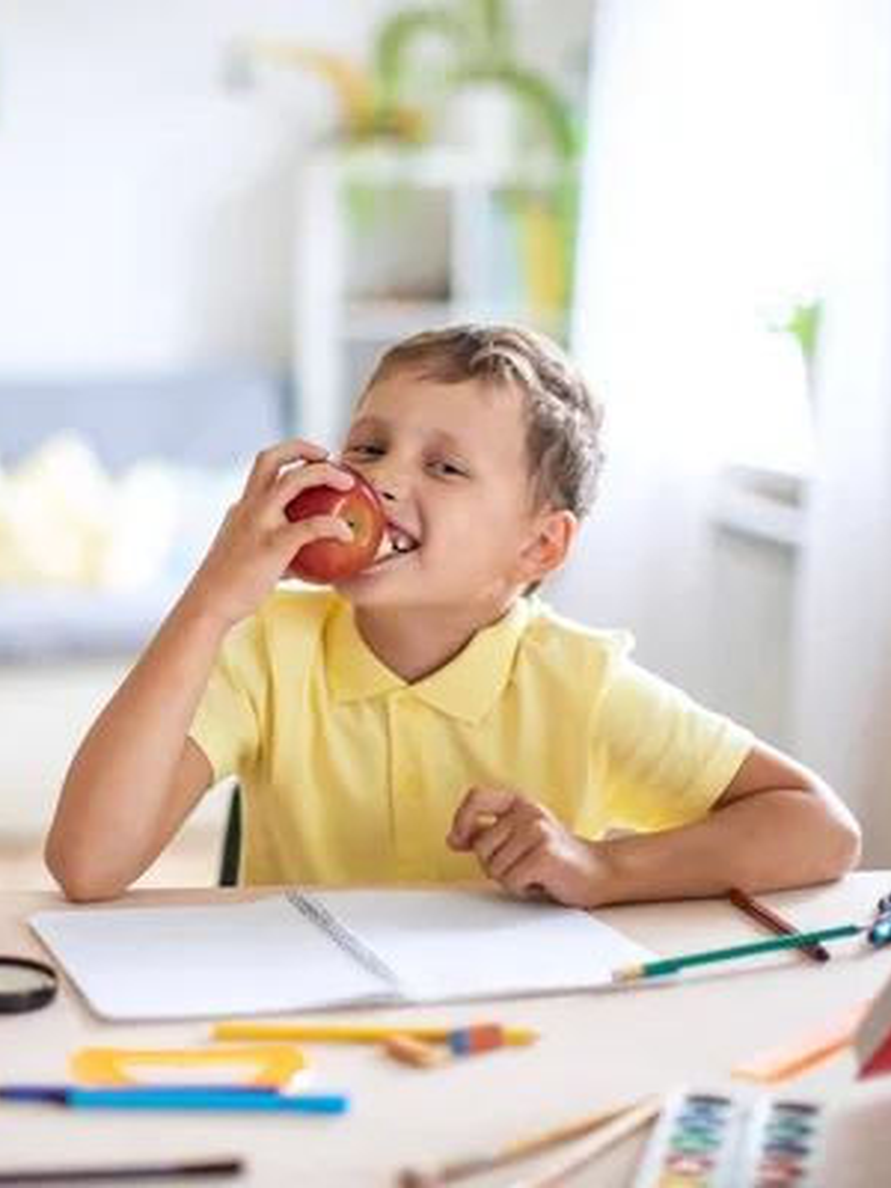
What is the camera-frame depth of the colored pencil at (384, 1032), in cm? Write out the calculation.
Opposite edges: (213, 1032), (535, 1034)
Actual size across the line of sight ≈ 17.6 cm
Apparent size = √((535 - 213)² + (1034 - 1032)²) = 322 px
Focal length ≈ 1880 px
Distance = focal length × actual size / apparent size = 1880 × 17.6 / 322 = 102.8 cm
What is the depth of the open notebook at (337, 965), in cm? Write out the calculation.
Opposite edges: (59, 970), (614, 930)
Actual size across the line of sight ≈ 34.3 cm
Apparent size = √((614 - 59)² + (970 - 930)²) = 556 px
Distance = focal length × actual size / apparent size = 1880 × 34.3 / 556 = 116.0 cm
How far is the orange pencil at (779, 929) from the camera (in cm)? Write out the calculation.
Opposite edges: (728, 892), (828, 961)
Actual size across the line of sight ≈ 8.0 cm
Apparent size = √((828 - 728)² + (961 - 892)²) = 121 px
Distance = focal length × actual size / apparent size = 1880 × 8.0 / 121 = 124.3 cm
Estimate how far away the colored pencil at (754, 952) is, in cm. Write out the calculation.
Opposite edges: (614, 976), (863, 930)
Actual size across the line of sight ≈ 15.3 cm
Apparent size = √((863 - 614)² + (976 - 930)²) = 253 px
Distance = focal length × actual size / apparent size = 1880 × 15.3 / 253 = 113.7 cm
